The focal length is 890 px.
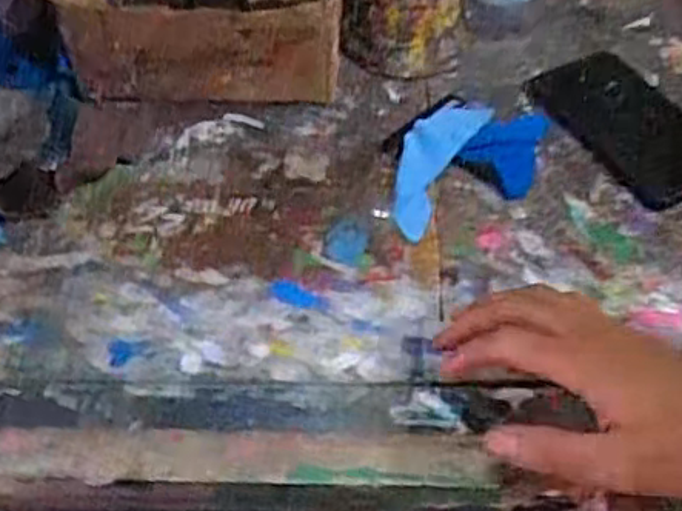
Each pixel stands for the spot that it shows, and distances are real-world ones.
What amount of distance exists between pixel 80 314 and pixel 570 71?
0.39 m

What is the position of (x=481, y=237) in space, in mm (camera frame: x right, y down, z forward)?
(92, -12, 584)

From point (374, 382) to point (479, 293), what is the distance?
92mm

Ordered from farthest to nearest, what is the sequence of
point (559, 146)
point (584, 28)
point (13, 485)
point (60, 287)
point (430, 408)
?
point (584, 28) → point (559, 146) → point (60, 287) → point (430, 408) → point (13, 485)

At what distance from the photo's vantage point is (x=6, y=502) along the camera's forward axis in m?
0.45

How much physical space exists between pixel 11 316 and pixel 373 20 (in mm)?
325

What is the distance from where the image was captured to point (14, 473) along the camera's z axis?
0.44 m

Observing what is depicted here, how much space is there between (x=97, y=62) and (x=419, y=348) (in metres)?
0.32

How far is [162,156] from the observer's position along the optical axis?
63.1cm

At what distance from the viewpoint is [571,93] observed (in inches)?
25.62

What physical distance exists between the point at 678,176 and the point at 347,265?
238 mm

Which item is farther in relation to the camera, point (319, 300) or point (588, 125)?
point (588, 125)

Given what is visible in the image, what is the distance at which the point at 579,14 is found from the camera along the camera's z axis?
709mm

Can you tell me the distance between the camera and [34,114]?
25.36 inches

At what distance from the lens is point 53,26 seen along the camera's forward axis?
2.088 ft

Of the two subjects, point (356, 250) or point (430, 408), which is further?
point (356, 250)

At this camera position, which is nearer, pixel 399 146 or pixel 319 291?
pixel 319 291

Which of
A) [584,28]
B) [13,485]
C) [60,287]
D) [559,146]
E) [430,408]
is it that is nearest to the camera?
[13,485]

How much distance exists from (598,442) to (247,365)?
0.685 feet

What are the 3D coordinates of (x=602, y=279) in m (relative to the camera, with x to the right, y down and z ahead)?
(0.163, 0.015, 0.558)

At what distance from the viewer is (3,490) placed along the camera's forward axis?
0.45 meters

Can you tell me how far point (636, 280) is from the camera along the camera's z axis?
0.56 metres

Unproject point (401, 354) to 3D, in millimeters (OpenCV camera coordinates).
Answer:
(35, 58, 531)
